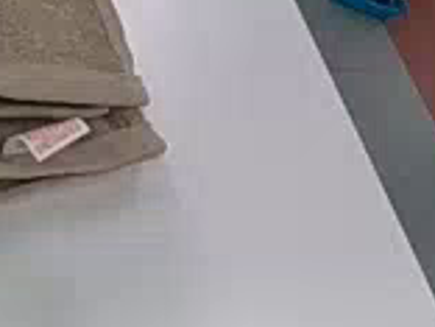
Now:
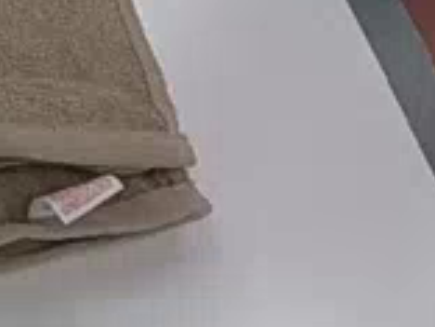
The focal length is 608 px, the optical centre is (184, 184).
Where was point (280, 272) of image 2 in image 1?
out of view
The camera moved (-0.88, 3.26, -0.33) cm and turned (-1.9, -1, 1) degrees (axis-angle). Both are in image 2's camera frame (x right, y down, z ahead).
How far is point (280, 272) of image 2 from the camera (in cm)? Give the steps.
Same point in image 1: out of view, so can't triangulate
Depth ≈ 28.7 cm
